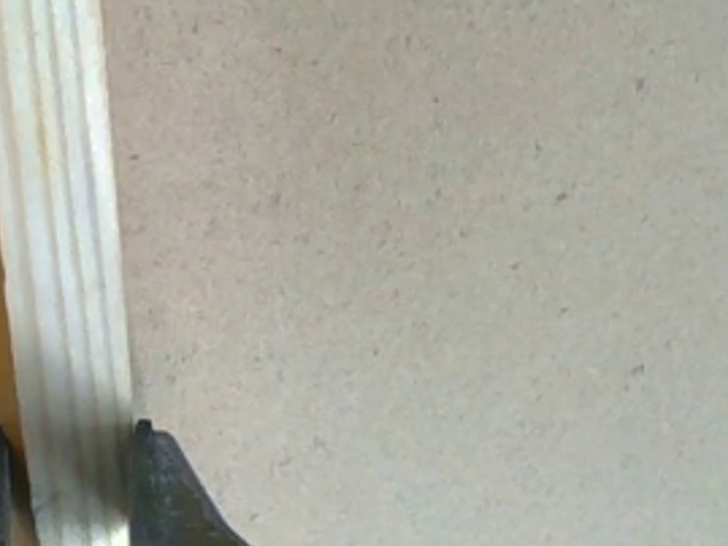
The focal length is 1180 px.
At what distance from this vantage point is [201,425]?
165 millimetres

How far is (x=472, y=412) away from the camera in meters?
0.206

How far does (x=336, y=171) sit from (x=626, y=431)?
0.103 m

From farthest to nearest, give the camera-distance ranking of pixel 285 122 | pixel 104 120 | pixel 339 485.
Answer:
pixel 339 485 > pixel 285 122 > pixel 104 120

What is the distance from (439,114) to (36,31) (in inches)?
2.81

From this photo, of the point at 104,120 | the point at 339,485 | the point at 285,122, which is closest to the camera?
the point at 104,120

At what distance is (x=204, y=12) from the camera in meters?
0.140

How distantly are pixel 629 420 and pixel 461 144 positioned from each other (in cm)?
8.4

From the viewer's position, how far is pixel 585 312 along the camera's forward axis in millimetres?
216

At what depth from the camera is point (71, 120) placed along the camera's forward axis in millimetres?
123

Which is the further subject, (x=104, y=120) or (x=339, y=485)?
(x=339, y=485)

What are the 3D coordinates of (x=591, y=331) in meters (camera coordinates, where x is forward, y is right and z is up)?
(0.219, 0.038, -0.010)

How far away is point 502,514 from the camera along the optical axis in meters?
0.225

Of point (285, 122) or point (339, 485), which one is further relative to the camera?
point (339, 485)

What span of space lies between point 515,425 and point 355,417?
4.0 cm

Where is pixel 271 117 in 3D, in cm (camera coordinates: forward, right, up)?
(15.2, -1.2, 2.0)

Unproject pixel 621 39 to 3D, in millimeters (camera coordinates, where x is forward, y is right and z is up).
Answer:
(194, 37, 36)

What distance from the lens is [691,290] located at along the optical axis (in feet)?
0.768

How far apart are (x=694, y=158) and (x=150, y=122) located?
11.2 centimetres

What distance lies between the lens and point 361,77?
160mm

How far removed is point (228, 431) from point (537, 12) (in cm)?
7.4

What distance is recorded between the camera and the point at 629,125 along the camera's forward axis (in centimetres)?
20.3
